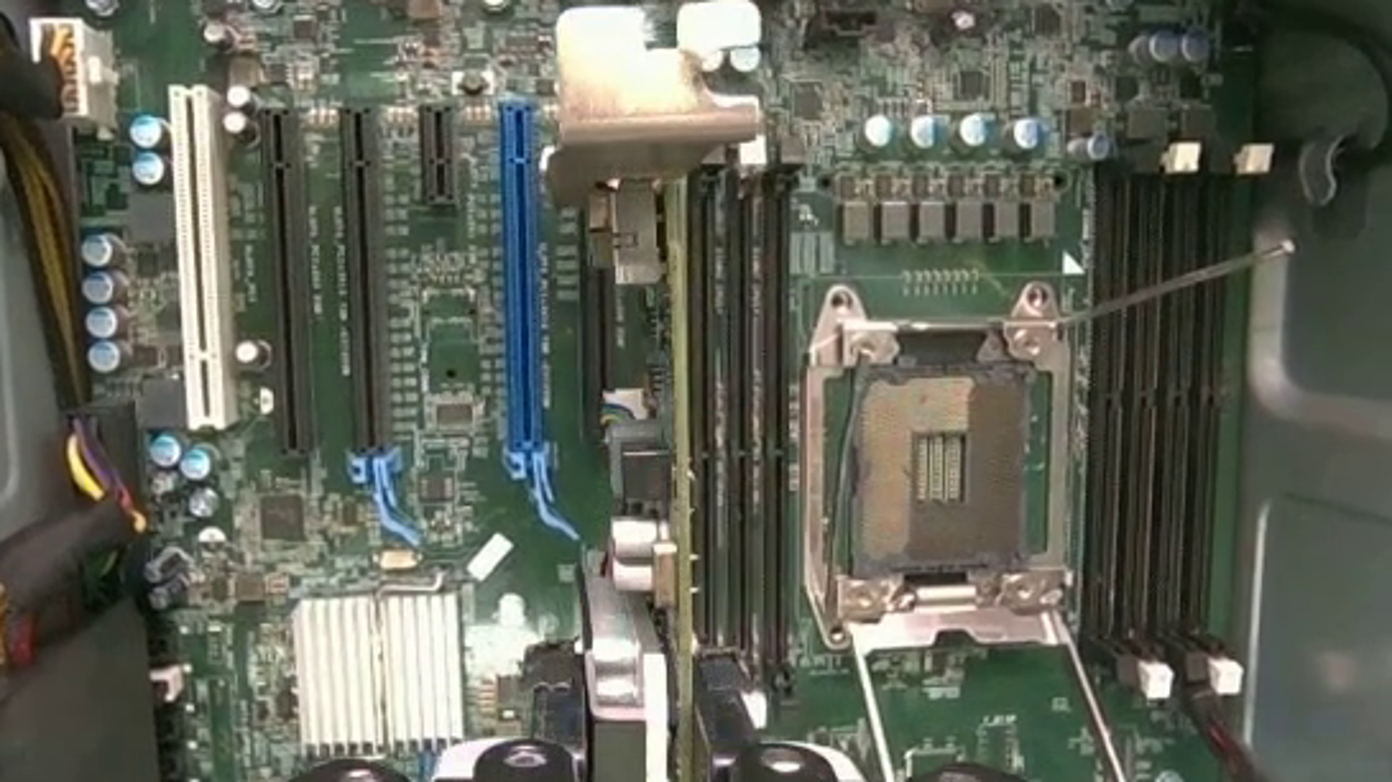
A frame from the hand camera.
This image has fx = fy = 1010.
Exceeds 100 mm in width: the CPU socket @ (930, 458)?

nope

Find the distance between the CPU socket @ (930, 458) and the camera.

about 280 mm

